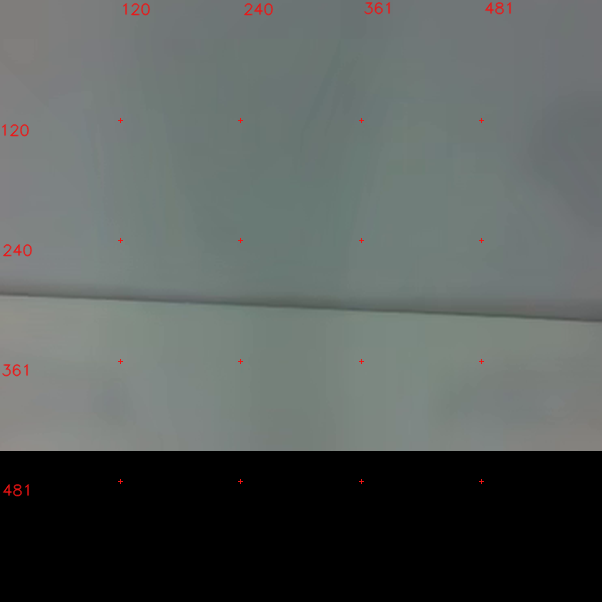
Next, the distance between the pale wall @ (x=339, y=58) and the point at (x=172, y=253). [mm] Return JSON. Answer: {"result_mm": 133}
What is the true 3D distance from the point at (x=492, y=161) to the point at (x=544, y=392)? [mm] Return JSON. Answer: {"result_mm": 117}
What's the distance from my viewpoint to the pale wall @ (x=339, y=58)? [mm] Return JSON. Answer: {"result_mm": 383}
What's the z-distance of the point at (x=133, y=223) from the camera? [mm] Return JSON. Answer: {"result_mm": 444}
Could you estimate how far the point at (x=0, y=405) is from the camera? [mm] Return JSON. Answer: {"result_mm": 419}
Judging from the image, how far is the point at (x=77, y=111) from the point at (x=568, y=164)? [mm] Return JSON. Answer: {"result_mm": 208}
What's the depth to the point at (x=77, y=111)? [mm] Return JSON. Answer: {"result_mm": 398}
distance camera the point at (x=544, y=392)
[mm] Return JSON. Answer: {"result_mm": 465}
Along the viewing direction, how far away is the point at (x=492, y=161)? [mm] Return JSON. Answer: {"result_mm": 425}
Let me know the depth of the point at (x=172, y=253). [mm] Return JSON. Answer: {"result_mm": 460}
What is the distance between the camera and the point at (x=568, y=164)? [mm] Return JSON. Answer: {"result_mm": 427}
